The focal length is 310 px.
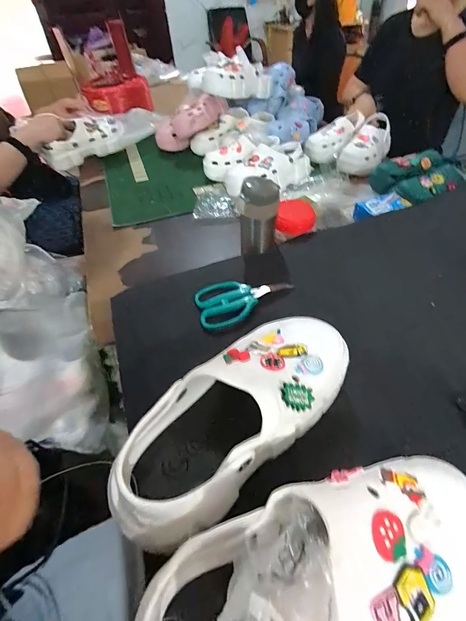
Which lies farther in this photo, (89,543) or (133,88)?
(133,88)

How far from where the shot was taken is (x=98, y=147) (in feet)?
3.236

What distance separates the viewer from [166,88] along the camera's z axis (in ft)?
5.646

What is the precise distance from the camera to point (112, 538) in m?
0.516

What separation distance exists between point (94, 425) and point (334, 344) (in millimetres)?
632

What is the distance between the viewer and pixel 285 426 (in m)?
0.299

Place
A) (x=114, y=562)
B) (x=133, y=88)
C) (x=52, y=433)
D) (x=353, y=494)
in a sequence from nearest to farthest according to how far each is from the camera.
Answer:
(x=353, y=494), (x=114, y=562), (x=52, y=433), (x=133, y=88)

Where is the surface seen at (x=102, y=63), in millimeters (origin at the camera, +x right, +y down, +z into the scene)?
(-616, -1183, 1383)

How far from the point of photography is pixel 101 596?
46.5 cm

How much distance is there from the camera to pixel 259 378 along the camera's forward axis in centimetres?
29.0

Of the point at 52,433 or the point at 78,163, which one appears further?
the point at 78,163

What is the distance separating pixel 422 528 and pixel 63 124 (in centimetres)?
119.0

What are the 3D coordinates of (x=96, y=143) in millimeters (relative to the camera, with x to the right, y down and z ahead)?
(-435, -546, 976)

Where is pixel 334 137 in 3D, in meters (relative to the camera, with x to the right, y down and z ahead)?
(0.334, -0.571, 0.932)

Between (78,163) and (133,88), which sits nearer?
(78,163)

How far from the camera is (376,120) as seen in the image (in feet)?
3.004

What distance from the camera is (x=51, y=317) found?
719mm

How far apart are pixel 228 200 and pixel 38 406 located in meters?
0.630

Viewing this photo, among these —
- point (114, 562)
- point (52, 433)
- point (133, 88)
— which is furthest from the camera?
point (133, 88)

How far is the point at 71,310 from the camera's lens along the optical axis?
0.748m

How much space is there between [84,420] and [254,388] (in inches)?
22.15

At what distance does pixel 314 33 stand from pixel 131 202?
4.849 feet
